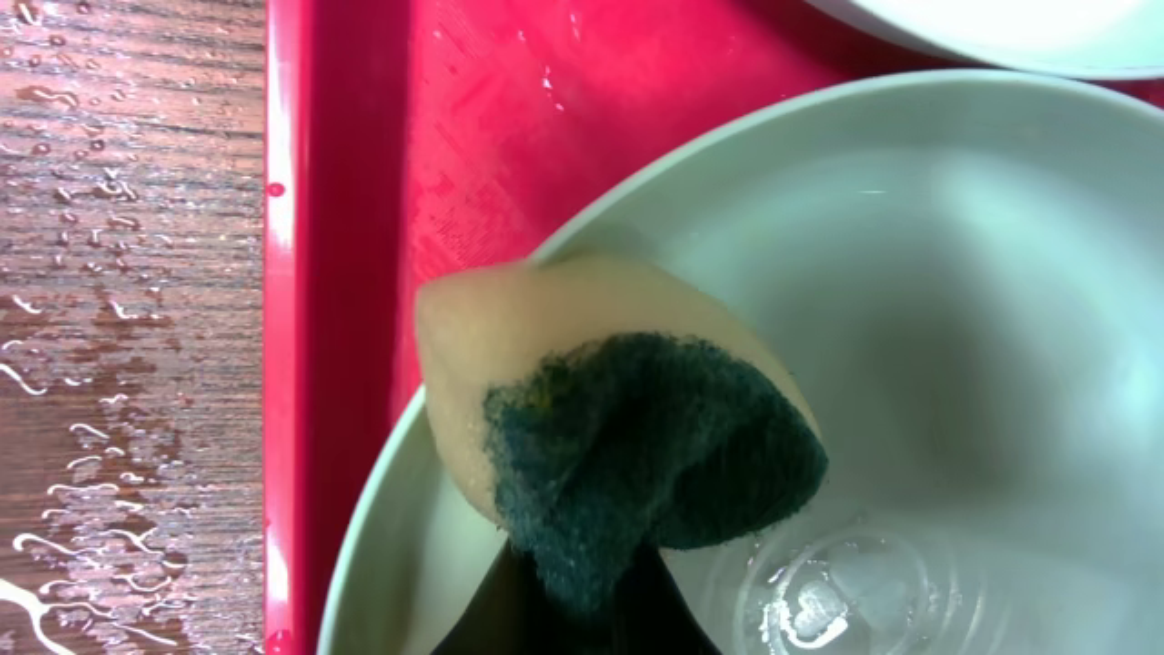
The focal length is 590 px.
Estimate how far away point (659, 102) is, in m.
0.093
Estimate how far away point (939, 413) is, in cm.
10.9
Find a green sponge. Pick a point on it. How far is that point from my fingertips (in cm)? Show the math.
Where the fingertips would meet: pixel (576, 538), depth: about 9.5 cm
Green sponge: pixel (652, 448), depth: about 7.5 cm
Forward = object depth - fingertip depth = 7.5 - 9.5 = -2.0 cm
Right of the fingertips: about 1.0 cm
Down from the fingertips: about -1.9 cm
Straight-line distance = sqrt(forward^2 + right^2 + down^2) = sqrt((-2.0)^2 + 1.0^2 + (-1.9)^2) = 2.9 cm
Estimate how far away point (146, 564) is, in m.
0.093
